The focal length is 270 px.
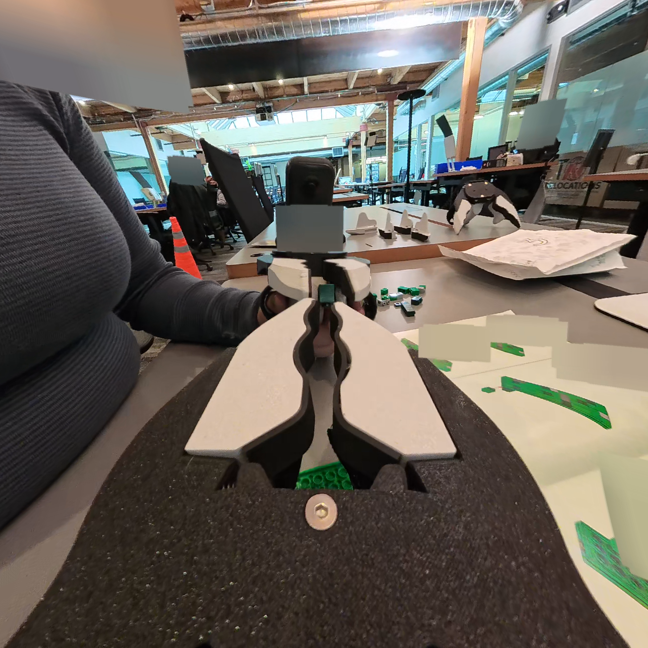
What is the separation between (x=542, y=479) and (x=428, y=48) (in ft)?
19.265

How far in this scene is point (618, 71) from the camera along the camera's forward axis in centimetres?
347.5

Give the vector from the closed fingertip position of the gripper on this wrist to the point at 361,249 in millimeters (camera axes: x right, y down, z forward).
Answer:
(83, -156, 465)

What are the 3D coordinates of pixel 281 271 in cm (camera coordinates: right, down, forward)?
(-2.8, -3.4, 17.7)

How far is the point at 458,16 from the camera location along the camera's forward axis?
355.1cm

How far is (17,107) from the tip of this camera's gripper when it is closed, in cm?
28.2

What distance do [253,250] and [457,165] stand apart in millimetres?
3651

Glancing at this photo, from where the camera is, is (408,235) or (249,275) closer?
(249,275)

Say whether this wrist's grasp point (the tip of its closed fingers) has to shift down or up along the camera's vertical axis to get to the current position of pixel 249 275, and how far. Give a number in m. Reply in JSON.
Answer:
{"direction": "up", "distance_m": 0.097}

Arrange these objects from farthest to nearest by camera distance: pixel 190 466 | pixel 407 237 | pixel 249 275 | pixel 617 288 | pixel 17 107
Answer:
pixel 407 237
pixel 249 275
pixel 617 288
pixel 17 107
pixel 190 466

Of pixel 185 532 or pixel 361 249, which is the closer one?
pixel 185 532

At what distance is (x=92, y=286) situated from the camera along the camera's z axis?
211 millimetres

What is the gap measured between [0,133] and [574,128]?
20.381 feet

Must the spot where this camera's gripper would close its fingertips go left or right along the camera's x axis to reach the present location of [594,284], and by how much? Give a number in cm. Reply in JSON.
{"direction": "right", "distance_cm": 39.2}

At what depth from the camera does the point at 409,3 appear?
134.69 inches

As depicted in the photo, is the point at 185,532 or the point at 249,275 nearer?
the point at 185,532

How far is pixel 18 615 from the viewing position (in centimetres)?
12.8

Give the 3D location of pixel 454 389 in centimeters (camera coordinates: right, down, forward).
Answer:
(3.8, 1.9, 7.9)

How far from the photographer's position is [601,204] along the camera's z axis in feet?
12.828

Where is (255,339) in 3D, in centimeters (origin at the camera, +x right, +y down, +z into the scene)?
(-2.5, 0.6, 9.9)

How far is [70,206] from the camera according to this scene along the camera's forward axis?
20.3 cm

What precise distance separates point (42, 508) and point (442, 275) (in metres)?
0.553

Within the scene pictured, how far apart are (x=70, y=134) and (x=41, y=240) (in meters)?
0.165

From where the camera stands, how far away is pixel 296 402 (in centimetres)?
7.5

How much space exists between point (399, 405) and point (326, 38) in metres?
5.568

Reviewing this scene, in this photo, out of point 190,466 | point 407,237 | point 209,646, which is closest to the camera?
point 209,646

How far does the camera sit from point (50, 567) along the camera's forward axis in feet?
0.473
